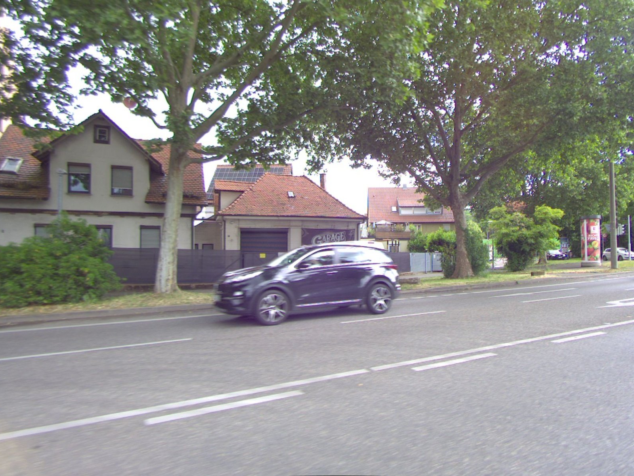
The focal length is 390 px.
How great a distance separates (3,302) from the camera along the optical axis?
34.4ft

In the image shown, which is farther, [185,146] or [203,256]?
[203,256]

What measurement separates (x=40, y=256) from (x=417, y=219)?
175 ft

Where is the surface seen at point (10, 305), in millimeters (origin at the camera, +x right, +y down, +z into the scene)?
(-7777, 1651, 10432)

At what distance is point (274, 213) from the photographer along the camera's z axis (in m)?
26.0

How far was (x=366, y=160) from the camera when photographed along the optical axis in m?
20.9

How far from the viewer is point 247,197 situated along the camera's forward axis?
87.9 ft

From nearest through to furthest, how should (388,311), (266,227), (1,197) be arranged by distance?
1. (388,311)
2. (1,197)
3. (266,227)

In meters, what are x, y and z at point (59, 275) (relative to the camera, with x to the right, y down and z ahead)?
(-6.88, 0.95, 10.88)

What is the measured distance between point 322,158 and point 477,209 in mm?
27874

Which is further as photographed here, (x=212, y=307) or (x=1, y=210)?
(x=1, y=210)

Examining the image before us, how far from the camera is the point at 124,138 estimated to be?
18.3 meters

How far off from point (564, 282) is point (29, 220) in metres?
22.4

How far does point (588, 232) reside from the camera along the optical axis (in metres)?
31.9

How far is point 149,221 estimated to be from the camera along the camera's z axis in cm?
1862

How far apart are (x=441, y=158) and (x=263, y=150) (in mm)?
12725

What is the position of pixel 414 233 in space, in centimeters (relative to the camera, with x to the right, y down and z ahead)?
(1308, -63, 5137)

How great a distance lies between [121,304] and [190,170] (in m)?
11.2

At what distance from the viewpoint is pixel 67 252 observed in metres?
11.1

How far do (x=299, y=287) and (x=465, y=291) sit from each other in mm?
7432

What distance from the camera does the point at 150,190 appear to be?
1851 centimetres

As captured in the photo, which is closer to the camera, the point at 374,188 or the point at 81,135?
the point at 81,135

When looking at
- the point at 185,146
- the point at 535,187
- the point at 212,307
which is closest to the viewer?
the point at 212,307
